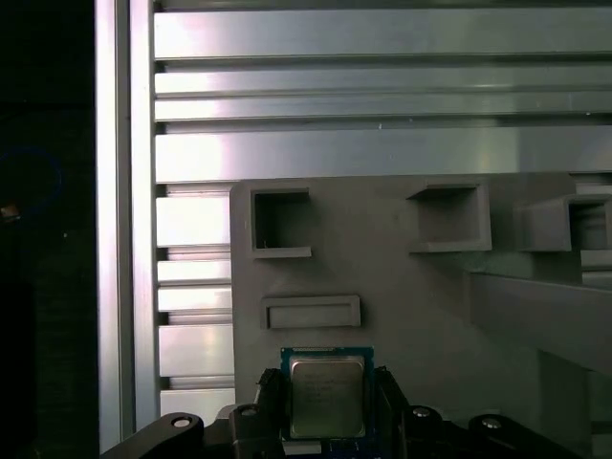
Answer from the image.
Estimate the camera's range to the point at (212, 226).
1: 9in 2: 6in
1

Checking: how far is the cpu located at (327, 392) from my camera right now?
1: 3in 2: 6in
2

Need the farther of the point at (52, 118) and the point at (259, 435) from the camera.
1: the point at (52, 118) 2: the point at (259, 435)
1

depth of the point at (530, 115)
1: 2in 2: 3in 3: 5in 4: 10in
4

Where along the depth axis is the point at (268, 117), counting from the camera?
1: 4in 2: 6in 3: 9in
3

Find the distance between the point at (132, 391) and the camera.
1: 4in 2: 9in
2

distance camera the point at (295, 178)
1: 4in 2: 9in
2

